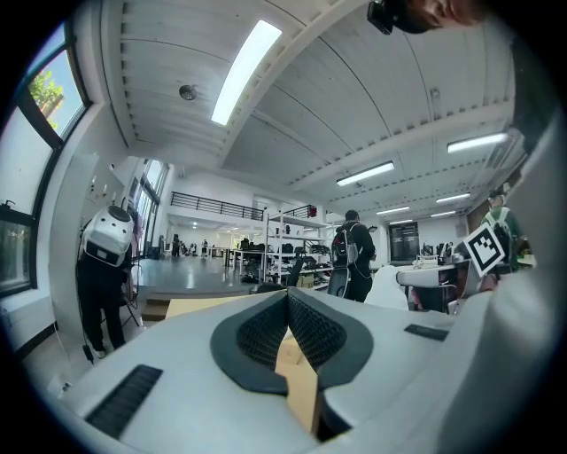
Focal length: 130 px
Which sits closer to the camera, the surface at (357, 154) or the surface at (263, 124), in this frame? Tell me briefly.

The surface at (263, 124), it seems.

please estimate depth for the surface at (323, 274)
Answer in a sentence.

It's roughly 3.54 m from the lens.

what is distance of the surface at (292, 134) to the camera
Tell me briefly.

1.78 m or so.

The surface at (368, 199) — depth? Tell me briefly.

Roughly 4.07 m.

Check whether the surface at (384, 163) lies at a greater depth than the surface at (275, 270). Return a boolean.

False

